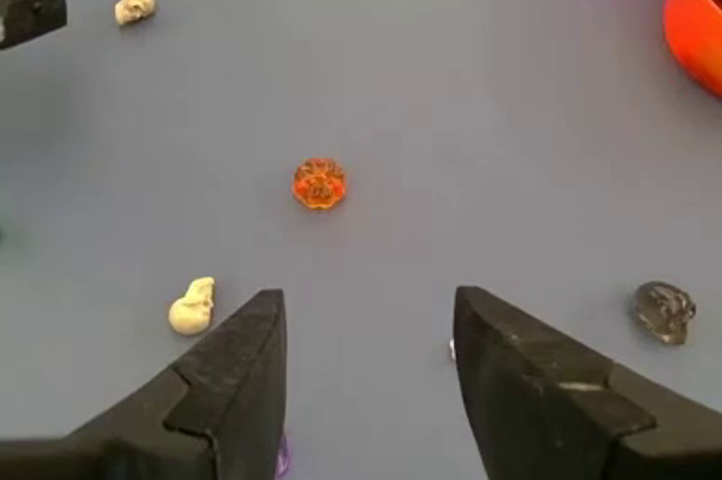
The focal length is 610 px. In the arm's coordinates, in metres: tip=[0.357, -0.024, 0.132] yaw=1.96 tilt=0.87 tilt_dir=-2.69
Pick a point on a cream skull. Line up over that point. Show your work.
Cream skull: at (194, 307)
Where the gripper would land: (364, 443)
Error right in the picture ~ -0.065 m
Error up in the picture ~ 0.049 m
Picture right, in the arm's axes = (cos(yaw), sin(yaw)) = (cos(1.96), sin(1.96)) = (-0.379, 0.925)
Picture up, in the arm's axes = (-sin(yaw), cos(yaw)) = (-0.925, -0.379)
Move = error right * picture right + error up * picture up = -0.065 * (-0.379, 0.925) + 0.049 * (-0.925, -0.379) = (-0.021, -0.079) m
Target = tip + move = (0.357, -0.024) + (-0.021, -0.079) = (0.336, -0.103) m
Length of the move = sqrt((-0.021)**2 + (-0.079)**2) = 0.082 m
Lined up before the move (within 0.02 m)? 0.082 >= 0.02, so no
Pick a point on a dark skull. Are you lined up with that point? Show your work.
Dark skull: at (663, 309)
Where the gripper would land: (364, 443)
Error right in the picture ~ 0.115 m
Error up in the picture ~ 0.046 m
Picture right, in the arm's axes = (cos(yaw), sin(yaw)) = (cos(1.96), sin(1.96)) = (-0.379, 0.925)
Picture up, in the arm's axes = (-sin(yaw), cos(yaw)) = (-0.925, -0.379)
Move = error right * picture right + error up * picture up = 0.115 * (-0.379, 0.925) + 0.046 * (-0.925, -0.379) = (-0.086, 0.089) m
Target = tip + move = (0.357, -0.024) + (-0.086, 0.089) = (0.271, 0.065) m
Length of the move = sqrt((-0.086)**2 + 0.089**2) = 0.124 m
Lined up (within 0.02 m)? 0.124 >= 0.02, so no
